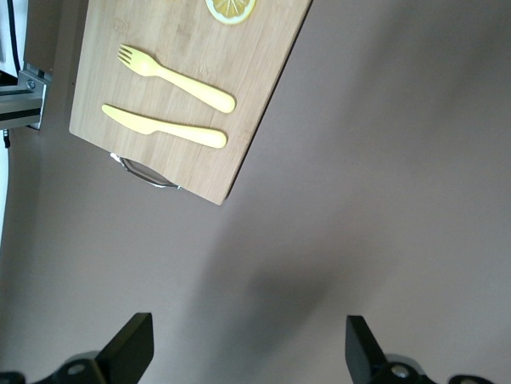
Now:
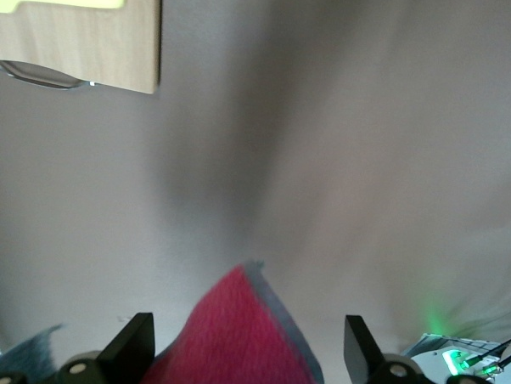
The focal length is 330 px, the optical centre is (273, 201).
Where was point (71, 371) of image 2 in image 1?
on the gripper
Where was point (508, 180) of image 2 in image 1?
[498, 348]
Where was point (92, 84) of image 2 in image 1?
[178, 187]
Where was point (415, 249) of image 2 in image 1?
out of view
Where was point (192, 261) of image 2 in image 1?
[200, 345]
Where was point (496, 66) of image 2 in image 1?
[488, 251]
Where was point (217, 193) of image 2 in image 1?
[243, 291]
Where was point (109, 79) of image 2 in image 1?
[192, 187]
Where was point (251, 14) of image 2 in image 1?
[309, 172]
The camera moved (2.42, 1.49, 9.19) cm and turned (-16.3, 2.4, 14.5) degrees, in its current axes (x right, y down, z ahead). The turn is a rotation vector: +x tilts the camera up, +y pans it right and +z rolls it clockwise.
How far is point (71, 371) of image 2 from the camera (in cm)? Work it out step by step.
Match in image 1: it moves with the camera, so can't triangulate
Estimated depth ≈ 10.3 cm
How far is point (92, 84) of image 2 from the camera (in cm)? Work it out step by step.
Match in image 1: (178, 187)
Lens distortion: small
Without the rotation = (178, 187) rotated by (16.3, -2.4, -14.5) degrees = (146, 118)
Shift in x = 146 - 92 = 54 px
Pixels from centre = 146 - 273 = -127 px
Depth = (focal length × move right - pixels from centre × move ahead) / shift = (330 × 2.42 - (-127) × 9.19) / 54 = (798.6 - (-1167.13)) / 54 = 1965.73 / 54 = 36.4 cm
